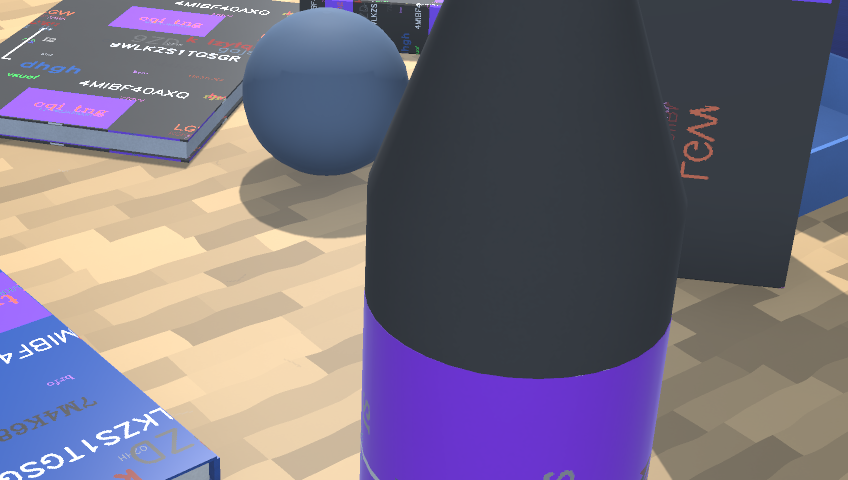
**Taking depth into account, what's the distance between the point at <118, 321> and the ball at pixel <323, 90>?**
4.9 in.

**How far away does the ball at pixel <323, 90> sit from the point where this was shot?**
20.8 in.

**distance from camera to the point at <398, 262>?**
9.5 in.

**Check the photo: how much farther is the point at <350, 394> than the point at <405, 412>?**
7.0 in.

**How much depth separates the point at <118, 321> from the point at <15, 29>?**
9.7 in.

